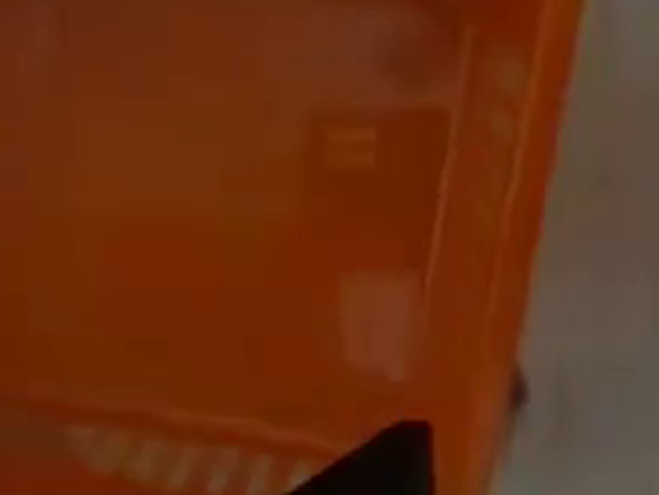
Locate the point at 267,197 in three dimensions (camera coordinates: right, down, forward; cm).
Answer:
(-1.1, -0.9, 19.3)

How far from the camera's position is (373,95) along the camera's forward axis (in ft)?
0.605

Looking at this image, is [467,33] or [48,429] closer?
[467,33]

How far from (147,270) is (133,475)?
42 millimetres

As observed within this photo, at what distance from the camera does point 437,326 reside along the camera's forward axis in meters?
0.189

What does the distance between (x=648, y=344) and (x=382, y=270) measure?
56 mm

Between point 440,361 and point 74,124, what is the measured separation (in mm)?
84

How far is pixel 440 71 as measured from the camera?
18.0 cm

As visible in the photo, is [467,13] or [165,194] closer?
[467,13]

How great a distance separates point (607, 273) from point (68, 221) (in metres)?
0.107

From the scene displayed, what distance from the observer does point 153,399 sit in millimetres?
207

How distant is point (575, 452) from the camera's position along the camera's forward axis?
0.639ft

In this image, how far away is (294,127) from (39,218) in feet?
0.179

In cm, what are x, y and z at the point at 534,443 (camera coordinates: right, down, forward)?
(4.3, 4.2, 19.7)

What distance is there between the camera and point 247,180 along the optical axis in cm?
19.4

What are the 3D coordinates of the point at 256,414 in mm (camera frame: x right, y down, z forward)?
(-14, 35, 202)

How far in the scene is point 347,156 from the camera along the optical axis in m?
0.188

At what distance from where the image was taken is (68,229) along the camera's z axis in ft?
0.669

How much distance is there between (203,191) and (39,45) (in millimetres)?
40

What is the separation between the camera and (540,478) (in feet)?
0.649
